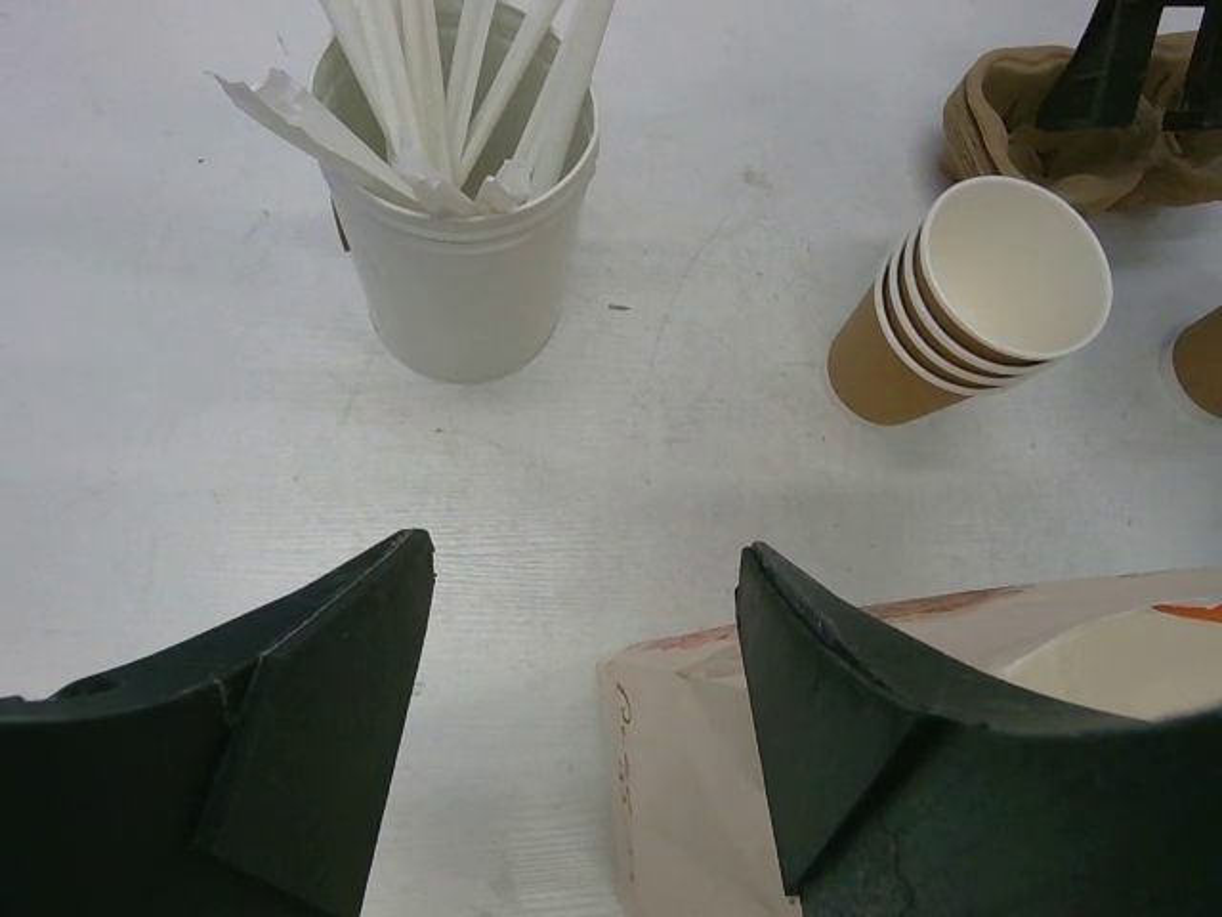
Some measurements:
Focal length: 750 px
Q1. Before I do anything, I need to know how wide the kraft cup located at (1012, 268) is. Measure in mm. A rough figure will do.
A1. 87 mm.

